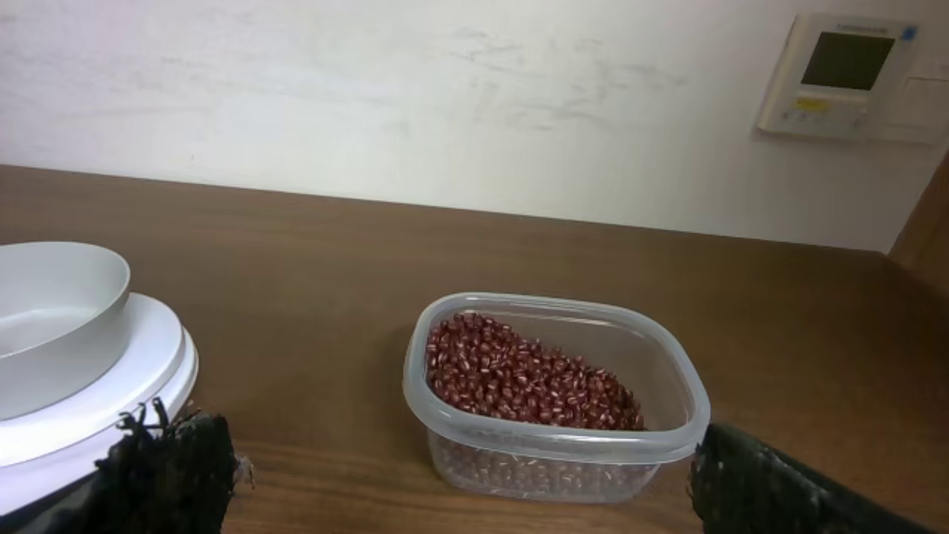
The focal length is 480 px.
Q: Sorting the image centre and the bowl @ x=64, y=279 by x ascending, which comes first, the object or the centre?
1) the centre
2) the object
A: 2
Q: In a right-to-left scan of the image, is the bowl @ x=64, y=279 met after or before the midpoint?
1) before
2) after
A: 2
